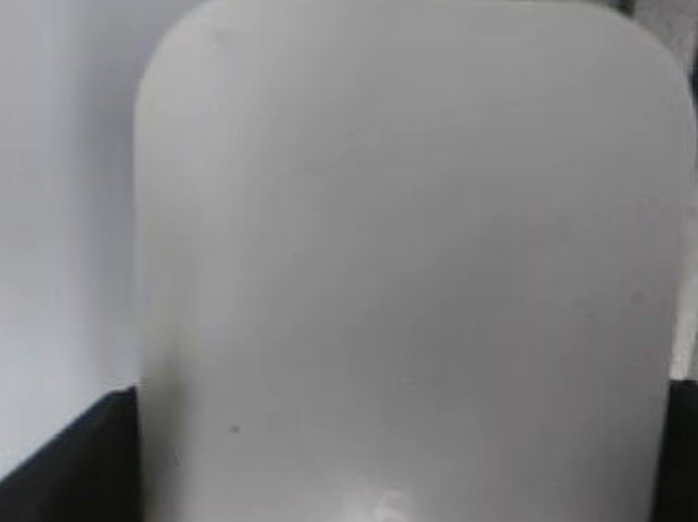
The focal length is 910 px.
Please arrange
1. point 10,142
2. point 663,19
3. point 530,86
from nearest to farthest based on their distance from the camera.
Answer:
point 530,86 < point 663,19 < point 10,142

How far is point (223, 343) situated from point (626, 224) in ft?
0.150

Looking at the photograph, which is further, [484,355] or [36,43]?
[36,43]

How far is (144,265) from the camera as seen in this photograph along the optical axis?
0.335 feet

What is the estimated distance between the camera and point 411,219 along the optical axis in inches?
3.83

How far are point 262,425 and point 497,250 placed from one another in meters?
0.033

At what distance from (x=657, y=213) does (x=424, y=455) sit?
3.7 centimetres

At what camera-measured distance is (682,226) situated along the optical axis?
0.315 feet

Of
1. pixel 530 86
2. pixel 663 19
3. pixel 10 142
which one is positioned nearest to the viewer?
pixel 530 86

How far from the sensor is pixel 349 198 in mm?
97

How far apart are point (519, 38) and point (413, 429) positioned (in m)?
0.044

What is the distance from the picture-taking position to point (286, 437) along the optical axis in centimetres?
10.4

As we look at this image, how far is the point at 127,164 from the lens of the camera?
0.136 m

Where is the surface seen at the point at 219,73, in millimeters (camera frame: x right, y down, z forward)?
(-13, -19, 96)

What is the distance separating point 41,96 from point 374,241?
0.063 m

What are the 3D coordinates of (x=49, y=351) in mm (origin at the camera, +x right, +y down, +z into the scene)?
(-47, 14, 147)

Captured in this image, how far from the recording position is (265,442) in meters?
0.104

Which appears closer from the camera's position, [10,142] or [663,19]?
[663,19]

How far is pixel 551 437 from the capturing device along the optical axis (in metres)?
0.102

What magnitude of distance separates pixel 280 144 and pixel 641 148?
38 mm

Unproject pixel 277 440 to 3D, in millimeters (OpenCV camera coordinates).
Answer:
(-8, 20, 104)

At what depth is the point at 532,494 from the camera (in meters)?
0.104
